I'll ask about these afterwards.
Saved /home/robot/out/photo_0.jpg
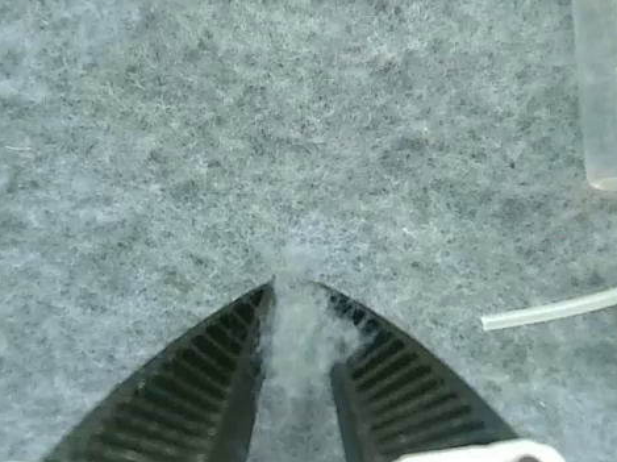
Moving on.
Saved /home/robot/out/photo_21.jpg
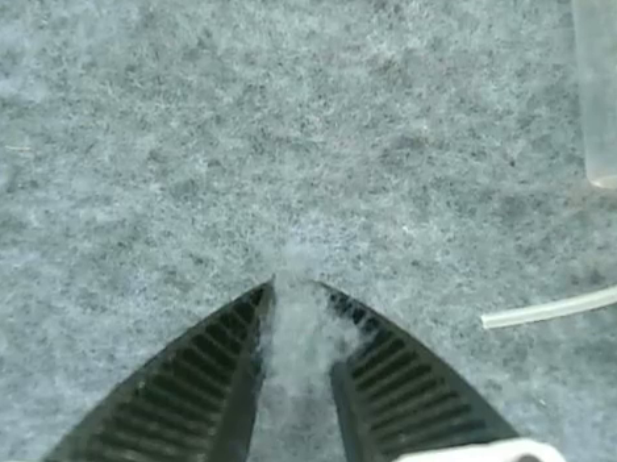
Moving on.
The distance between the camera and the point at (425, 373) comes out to 10.2 cm.
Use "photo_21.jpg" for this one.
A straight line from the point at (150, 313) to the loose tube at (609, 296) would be 10.2 cm long.
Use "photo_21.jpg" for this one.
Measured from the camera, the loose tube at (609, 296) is 13.1 cm away.
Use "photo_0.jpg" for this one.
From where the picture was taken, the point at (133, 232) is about 13.6 cm away.
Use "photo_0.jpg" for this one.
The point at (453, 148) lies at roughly 13.3 cm from the camera.
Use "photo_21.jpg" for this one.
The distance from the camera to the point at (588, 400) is 13.0 cm.
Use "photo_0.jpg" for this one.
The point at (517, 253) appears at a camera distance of 13.2 cm.
